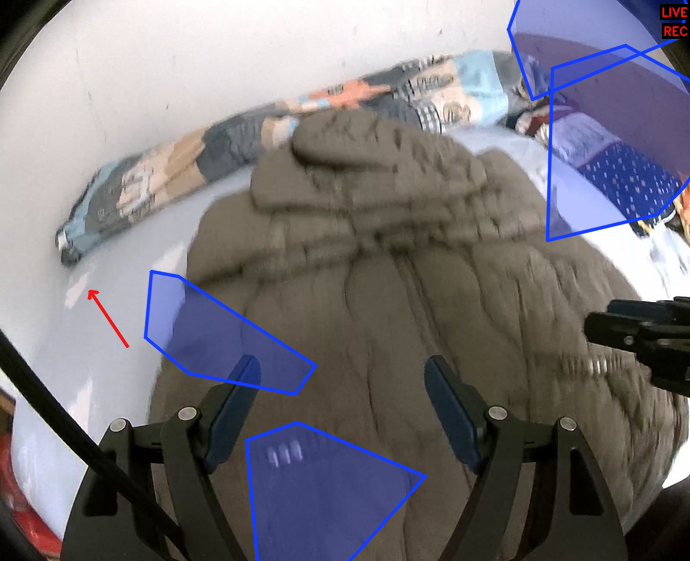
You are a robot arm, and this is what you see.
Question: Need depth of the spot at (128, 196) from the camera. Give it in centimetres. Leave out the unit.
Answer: 52.4

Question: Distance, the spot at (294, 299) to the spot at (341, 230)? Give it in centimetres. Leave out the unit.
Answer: 7.3

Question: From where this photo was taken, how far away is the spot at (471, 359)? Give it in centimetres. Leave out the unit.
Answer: 16.6

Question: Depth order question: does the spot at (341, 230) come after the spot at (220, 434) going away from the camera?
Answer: Yes

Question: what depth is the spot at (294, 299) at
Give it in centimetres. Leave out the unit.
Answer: 22.6

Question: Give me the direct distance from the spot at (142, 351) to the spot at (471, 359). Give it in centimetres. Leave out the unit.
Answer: 36.5

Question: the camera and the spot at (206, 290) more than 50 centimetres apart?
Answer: No

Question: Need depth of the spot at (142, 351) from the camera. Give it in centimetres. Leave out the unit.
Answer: 26.4

